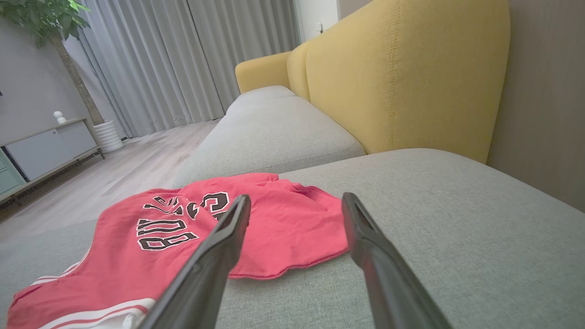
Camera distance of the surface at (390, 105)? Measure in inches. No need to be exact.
20in
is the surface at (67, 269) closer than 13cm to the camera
Nope
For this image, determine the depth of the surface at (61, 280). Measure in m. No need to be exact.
0.23m
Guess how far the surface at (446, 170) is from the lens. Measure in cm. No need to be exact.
34cm
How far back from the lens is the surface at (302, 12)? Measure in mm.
2572mm
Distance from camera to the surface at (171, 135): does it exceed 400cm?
Nope
